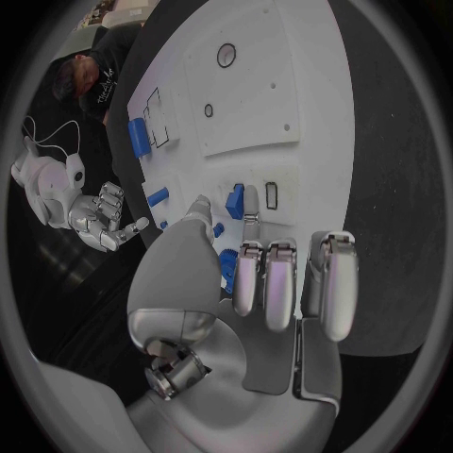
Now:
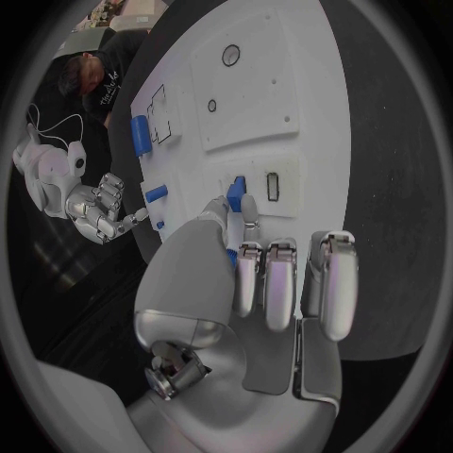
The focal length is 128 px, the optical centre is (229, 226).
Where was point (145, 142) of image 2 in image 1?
[144, 145]
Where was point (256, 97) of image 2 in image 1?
[254, 103]
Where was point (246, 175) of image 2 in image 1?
[245, 182]
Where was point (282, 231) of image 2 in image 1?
[281, 237]
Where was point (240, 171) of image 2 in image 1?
[239, 178]
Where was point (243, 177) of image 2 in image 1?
[241, 185]
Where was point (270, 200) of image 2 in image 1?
[269, 208]
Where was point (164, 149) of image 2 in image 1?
[163, 151]
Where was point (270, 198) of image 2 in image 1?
[269, 206]
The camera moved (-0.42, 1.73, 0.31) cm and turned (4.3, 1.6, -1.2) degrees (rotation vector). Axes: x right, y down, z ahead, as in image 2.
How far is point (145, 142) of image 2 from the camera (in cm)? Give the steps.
Match in image 1: (144, 145)
Lens distortion: too large to triangulate
Estimated depth: about 19.8 cm
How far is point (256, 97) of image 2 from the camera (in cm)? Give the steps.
Match in image 1: (254, 103)
Lens distortion: too large to triangulate
Estimated depth: about 9.6 cm
